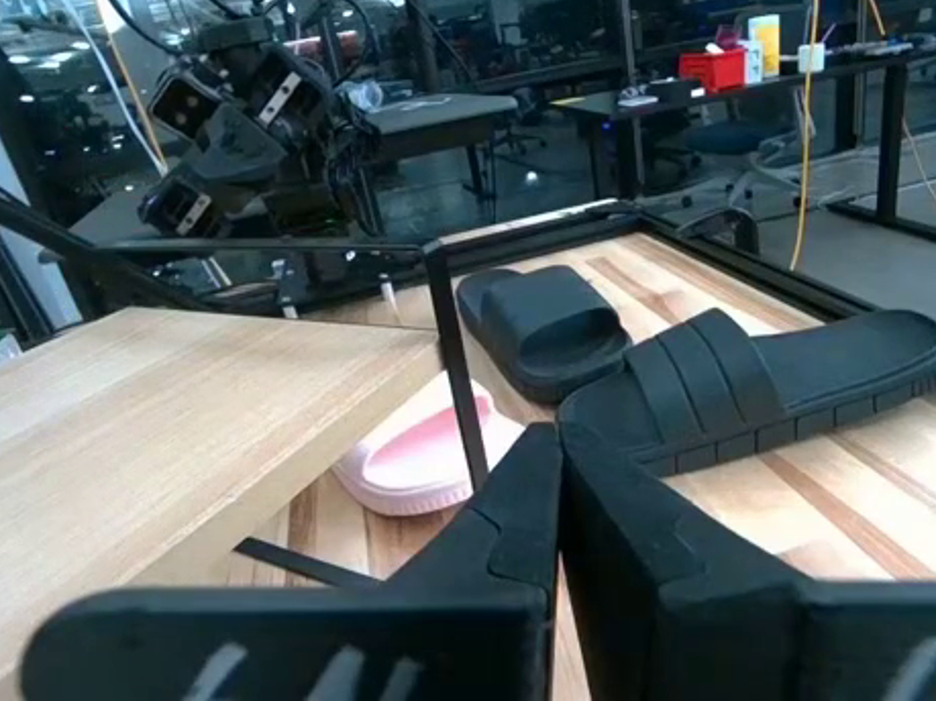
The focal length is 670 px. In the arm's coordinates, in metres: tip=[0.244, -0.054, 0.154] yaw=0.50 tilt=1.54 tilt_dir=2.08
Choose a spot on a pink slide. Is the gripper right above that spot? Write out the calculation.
Pink slide: at (402, 473)
Going straight down, the gripper lands at: (582, 583)
Gap right in the picture ≈ -0.089 m
Gap up in the picture ≈ 0.224 m
Picture right, in the arm's axes = (cos(yaw), sin(yaw)) = (cos(0.50), sin(0.50)) = (0.878, 0.479)
Picture up, in the arm's axes = (-sin(yaw), cos(yaw)) = (-0.479, 0.878)
Move = gap right · picture right + gap up · picture up = -0.089 · (0.878, 0.479) + 0.224 · (-0.479, 0.878) = (-0.185, 0.154) m
Target = tip + move = (0.244, -0.054) + (-0.185, 0.154) = (0.059, 0.100) m
Distance to move = √((-0.185)² + 0.154²) = 0.241 m
Lined up (within 0.02 m)? 0.241 ≥ 0.02, so no
